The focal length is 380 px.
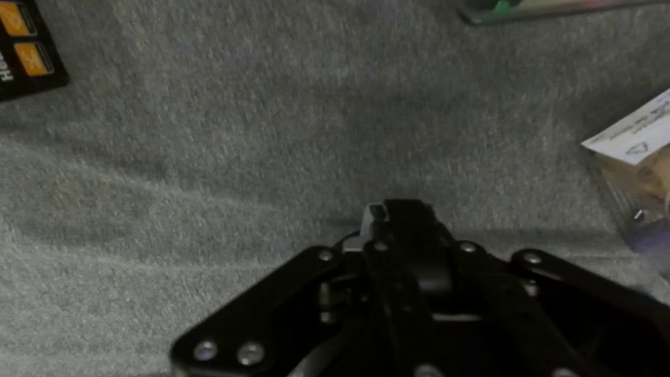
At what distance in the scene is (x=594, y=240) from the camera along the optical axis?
23.9 cm

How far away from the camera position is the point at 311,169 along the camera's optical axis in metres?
0.22

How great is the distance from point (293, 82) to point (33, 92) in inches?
4.71

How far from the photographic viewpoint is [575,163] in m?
0.22

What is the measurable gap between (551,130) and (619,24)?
57 millimetres

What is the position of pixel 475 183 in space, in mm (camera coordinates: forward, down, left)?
(223, -4, -81)

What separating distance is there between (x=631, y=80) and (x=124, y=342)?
0.35m

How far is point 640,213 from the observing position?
228 mm

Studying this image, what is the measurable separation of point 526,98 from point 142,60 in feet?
0.66

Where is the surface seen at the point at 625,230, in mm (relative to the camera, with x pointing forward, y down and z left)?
(235, 24, -177)

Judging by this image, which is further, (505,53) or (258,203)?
(258,203)

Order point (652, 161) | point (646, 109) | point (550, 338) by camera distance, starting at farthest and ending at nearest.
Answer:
point (646, 109), point (652, 161), point (550, 338)

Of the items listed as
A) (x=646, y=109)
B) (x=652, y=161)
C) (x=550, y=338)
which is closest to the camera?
(x=550, y=338)

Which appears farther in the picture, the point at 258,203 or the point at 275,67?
the point at 258,203

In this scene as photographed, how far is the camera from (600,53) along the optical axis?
7.67 inches

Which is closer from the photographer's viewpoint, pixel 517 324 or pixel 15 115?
pixel 517 324

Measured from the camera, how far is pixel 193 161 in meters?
0.22

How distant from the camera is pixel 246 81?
0.20 metres

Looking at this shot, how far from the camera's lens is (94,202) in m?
0.23

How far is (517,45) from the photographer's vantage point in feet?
0.63

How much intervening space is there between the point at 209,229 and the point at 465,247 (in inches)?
6.30

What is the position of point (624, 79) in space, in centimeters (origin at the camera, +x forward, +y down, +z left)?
(20.0, -5.8, -15.0)

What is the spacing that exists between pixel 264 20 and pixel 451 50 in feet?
0.31
